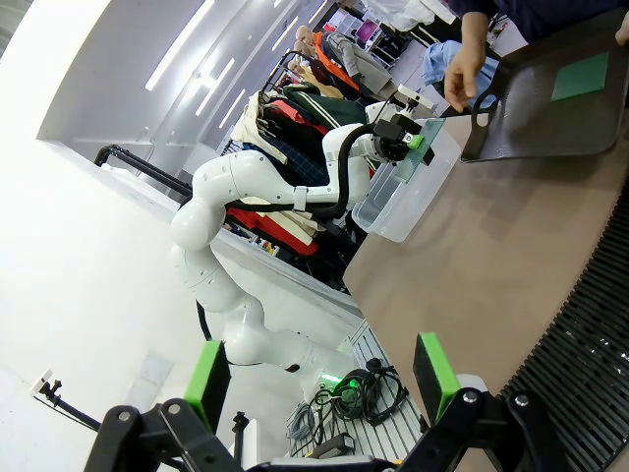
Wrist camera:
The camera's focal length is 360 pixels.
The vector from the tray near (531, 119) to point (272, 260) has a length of 6.4 feet.
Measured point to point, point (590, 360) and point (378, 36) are 24.0 feet apart.
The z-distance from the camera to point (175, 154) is 16.8 feet.
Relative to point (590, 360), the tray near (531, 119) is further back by 0.9 feet.
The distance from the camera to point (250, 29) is 15.6 feet.
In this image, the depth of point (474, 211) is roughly 2.2 feet.
